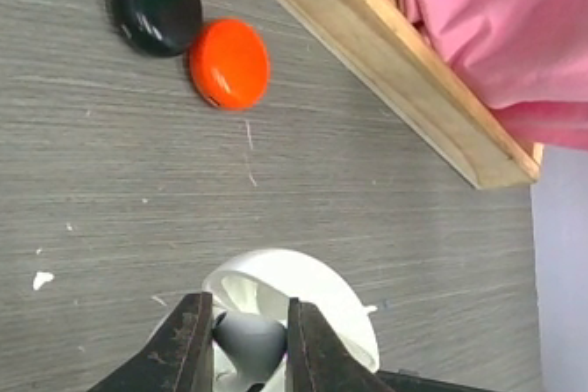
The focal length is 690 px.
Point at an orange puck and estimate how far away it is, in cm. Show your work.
Location: (229, 62)
Edge pixels: (229, 18), (229, 109)
Size in the image = 109 − 18 = 91 px
Physical size ≈ 4.8 cm
Distance from the camera = focal length × physical size / size in the image = 690 × 4.8 / 91 = 36.4 cm
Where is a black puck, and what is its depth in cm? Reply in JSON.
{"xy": [157, 6], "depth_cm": 33.3}
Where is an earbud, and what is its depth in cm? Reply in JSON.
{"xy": [250, 341], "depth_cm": 14.1}
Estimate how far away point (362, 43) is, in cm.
43.8
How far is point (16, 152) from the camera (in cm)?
29.8
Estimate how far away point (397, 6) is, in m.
0.50
